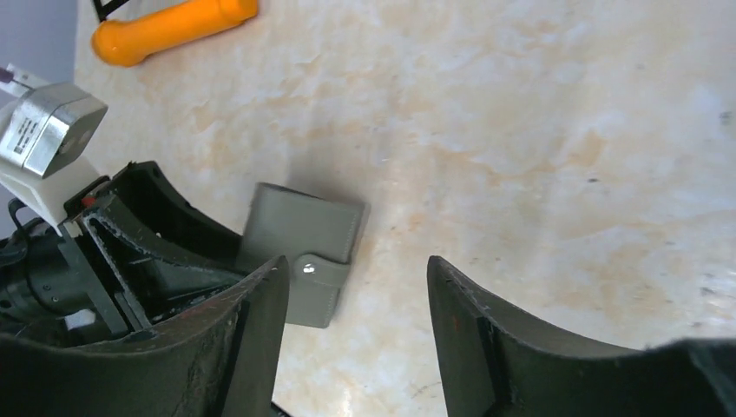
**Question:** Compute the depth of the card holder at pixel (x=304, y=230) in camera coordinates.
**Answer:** 26.6 cm

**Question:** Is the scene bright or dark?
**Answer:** Bright

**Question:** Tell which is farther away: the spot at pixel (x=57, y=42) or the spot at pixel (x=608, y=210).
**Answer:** The spot at pixel (x=57, y=42)

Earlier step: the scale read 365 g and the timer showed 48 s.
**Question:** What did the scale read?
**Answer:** The scale read 365 g.

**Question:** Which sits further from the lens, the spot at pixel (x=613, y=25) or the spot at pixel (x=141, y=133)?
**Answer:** The spot at pixel (x=141, y=133)

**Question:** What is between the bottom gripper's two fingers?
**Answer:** The two fingers are open and not gripping anything between them.

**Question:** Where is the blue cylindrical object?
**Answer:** It's orange, at top left.

